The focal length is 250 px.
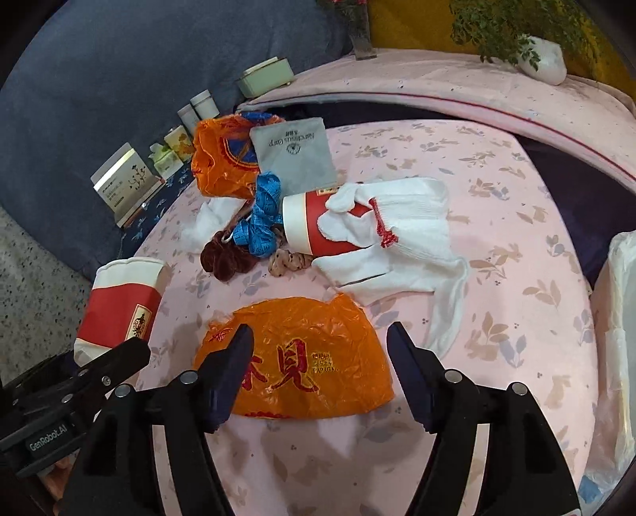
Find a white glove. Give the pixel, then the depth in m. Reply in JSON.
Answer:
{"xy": [402, 234], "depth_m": 0.150}

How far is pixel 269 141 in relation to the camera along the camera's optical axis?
206 millimetres

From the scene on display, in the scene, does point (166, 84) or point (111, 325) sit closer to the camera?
point (111, 325)

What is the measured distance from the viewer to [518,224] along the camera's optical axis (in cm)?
16.1

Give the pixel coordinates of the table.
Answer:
[537,222]

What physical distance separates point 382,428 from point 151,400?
0.403 feet

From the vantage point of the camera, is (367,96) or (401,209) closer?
(401,209)

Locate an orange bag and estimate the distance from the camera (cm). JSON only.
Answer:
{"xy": [219, 163], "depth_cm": 18.9}

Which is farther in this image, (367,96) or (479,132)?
(367,96)

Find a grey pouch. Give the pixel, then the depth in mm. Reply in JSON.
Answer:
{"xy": [294, 155], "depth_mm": 224}

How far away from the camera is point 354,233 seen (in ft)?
0.546

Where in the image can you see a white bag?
(616, 337)

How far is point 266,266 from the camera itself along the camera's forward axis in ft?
0.766

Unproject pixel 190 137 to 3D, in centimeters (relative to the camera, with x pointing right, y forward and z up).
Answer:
(-50.1, 76.3, 50.1)

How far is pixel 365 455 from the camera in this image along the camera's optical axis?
0.112 m

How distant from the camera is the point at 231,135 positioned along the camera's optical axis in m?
0.189

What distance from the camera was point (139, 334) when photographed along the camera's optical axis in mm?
114

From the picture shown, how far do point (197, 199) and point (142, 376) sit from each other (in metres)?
0.342

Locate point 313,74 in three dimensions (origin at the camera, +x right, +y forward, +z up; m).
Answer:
(-0.026, 0.736, 0.738)

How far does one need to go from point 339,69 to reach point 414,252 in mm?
885

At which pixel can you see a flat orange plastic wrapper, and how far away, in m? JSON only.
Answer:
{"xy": [294, 357], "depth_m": 0.140}

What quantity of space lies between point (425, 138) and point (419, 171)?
0.090 m

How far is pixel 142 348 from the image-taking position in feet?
0.358
